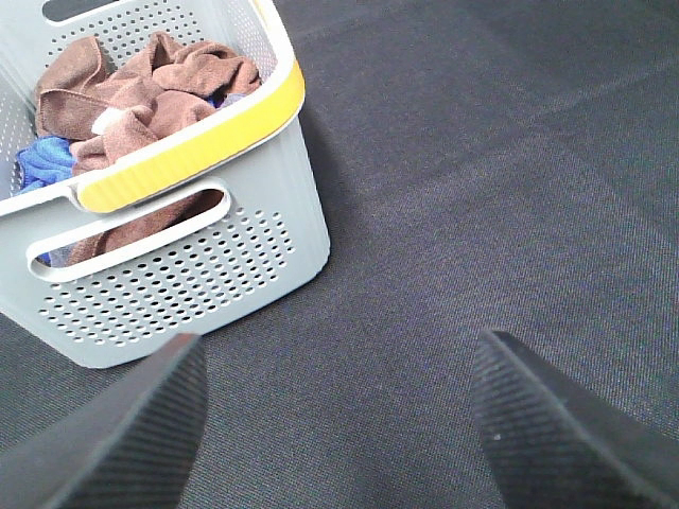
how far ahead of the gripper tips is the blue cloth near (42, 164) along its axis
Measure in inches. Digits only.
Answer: 14.3
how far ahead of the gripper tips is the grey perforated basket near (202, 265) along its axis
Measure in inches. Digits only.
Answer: 9.1
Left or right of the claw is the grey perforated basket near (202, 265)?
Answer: left
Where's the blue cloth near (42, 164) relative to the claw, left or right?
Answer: left
